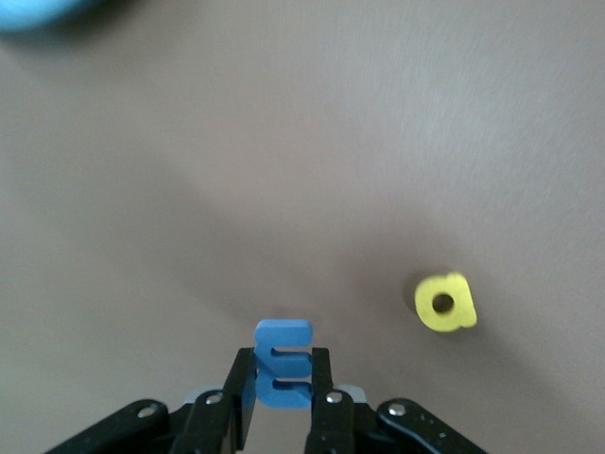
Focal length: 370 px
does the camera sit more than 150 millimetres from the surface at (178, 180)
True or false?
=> true
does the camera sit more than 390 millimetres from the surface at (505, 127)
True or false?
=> false
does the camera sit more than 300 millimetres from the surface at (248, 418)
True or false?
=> false
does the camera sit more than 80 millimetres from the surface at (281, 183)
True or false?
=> true
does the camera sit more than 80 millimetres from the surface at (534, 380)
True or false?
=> true
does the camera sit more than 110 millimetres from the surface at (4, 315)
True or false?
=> true
